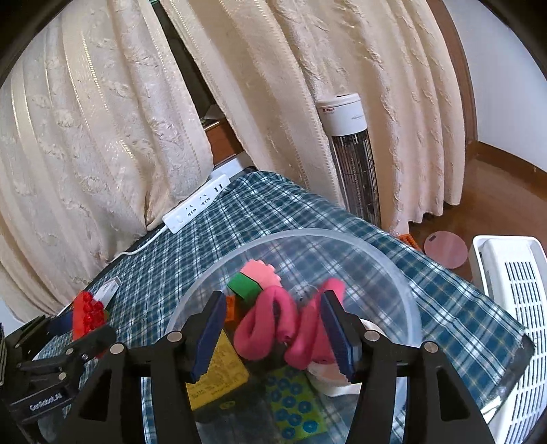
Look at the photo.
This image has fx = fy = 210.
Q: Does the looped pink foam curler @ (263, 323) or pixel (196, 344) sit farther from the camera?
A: The looped pink foam curler @ (263, 323).
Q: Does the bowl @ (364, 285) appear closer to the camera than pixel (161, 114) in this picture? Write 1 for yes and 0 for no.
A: 1
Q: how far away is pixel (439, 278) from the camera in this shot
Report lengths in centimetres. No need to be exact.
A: Approx. 14 centimetres.
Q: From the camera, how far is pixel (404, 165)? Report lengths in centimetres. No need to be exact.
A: Approx. 72 centimetres.
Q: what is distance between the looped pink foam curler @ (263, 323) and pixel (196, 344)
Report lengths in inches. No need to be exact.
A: Approx. 3 inches.
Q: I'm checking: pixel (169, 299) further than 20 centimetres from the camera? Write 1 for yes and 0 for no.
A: 1
